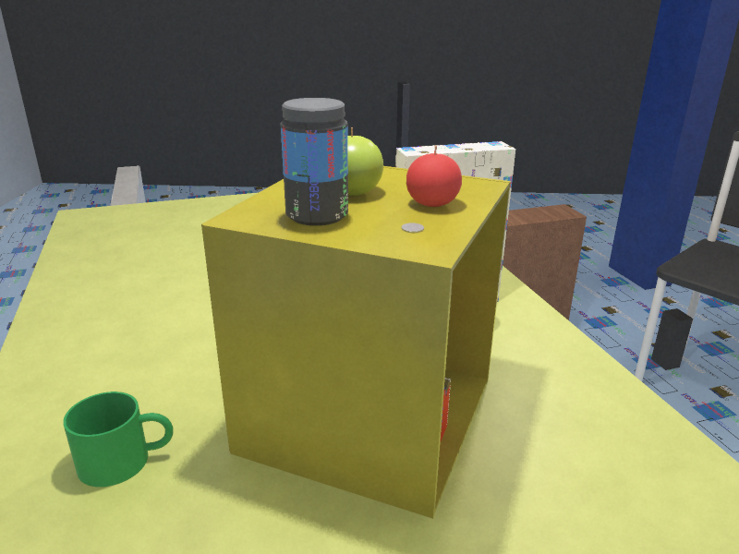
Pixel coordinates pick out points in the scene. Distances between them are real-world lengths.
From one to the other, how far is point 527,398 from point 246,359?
426mm

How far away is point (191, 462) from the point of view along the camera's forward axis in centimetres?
77.0

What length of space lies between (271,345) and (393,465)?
0.19 metres

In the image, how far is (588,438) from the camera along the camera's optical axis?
815mm

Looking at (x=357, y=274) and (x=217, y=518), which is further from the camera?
(x=217, y=518)

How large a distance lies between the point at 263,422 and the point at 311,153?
332mm

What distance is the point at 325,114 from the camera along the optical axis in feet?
1.95

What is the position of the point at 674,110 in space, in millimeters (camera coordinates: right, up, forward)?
(1276, 697, 2550)

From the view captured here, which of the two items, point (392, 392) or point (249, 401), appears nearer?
point (392, 392)

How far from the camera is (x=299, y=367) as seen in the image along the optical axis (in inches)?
26.55

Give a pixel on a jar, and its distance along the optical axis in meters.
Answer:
[315, 161], 0.609 meters

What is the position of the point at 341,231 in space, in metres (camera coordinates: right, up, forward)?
(-0.029, 0.047, 0.633)

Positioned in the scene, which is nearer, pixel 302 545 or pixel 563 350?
pixel 302 545

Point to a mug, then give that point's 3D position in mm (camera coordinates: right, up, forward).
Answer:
(113,447), at (-300, -199, 713)

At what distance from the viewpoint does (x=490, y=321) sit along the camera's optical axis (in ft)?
2.89

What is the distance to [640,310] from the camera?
2.68 meters

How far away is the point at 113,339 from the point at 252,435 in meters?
0.41

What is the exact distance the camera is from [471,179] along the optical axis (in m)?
0.80

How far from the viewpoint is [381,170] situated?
72.0 cm
